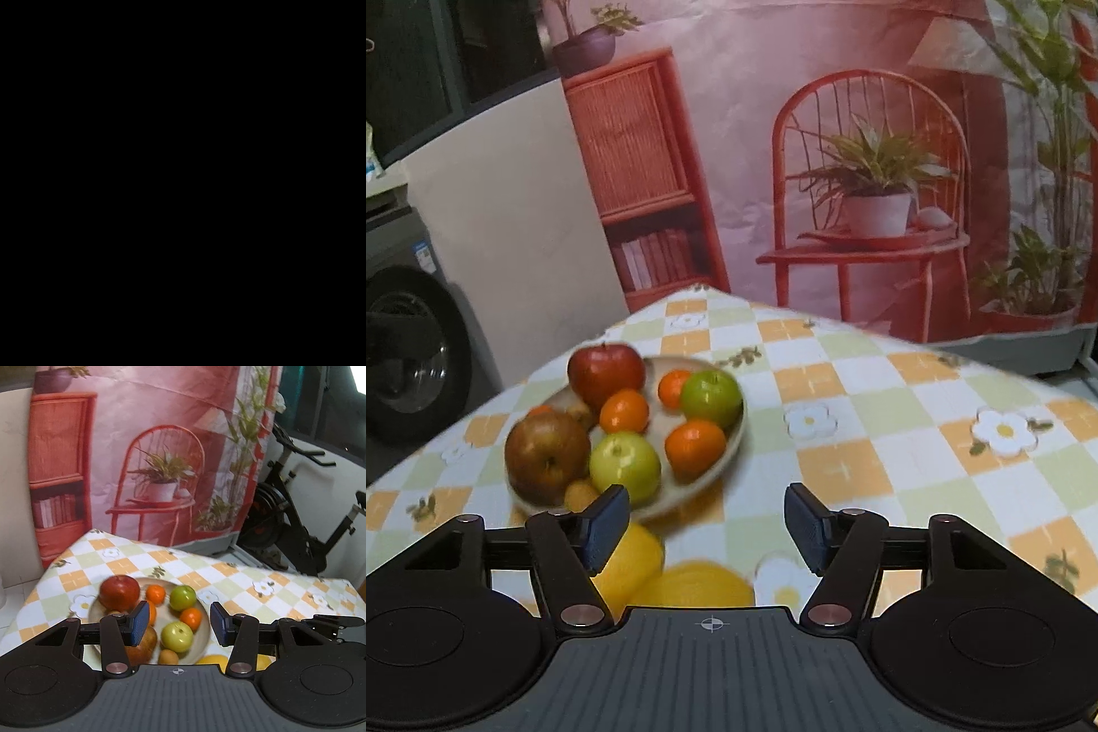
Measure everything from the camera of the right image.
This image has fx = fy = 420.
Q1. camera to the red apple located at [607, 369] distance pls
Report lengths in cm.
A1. 33.5 cm.

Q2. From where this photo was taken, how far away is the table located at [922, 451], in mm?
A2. 271 mm.

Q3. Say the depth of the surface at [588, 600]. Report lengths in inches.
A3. 2.2 in.

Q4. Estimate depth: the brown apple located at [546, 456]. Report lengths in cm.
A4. 25.9 cm.

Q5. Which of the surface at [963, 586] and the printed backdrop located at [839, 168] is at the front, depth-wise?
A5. The surface at [963, 586].

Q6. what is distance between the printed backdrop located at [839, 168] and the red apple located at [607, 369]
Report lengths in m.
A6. 0.606 m.

